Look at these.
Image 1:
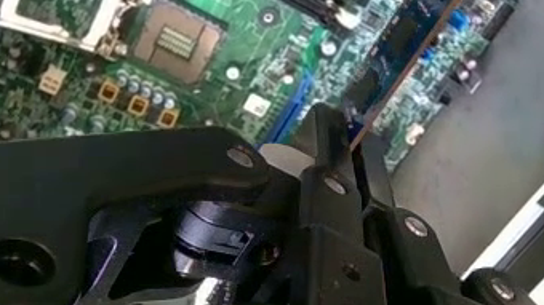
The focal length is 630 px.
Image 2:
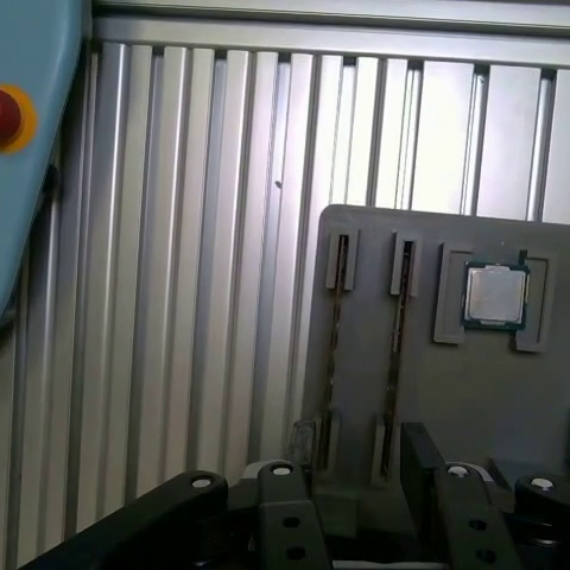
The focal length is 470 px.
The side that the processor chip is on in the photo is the right.
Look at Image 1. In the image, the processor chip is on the left.
